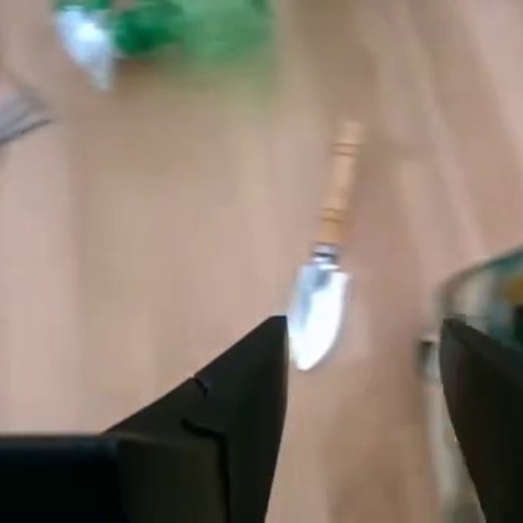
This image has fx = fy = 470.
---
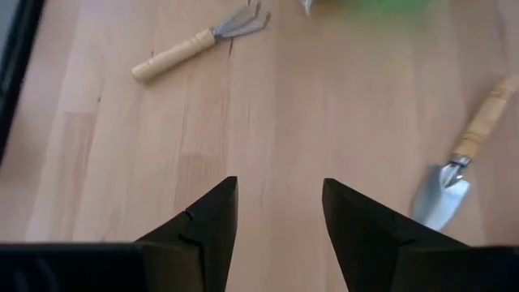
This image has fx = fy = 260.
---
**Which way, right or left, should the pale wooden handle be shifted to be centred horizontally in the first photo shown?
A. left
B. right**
A

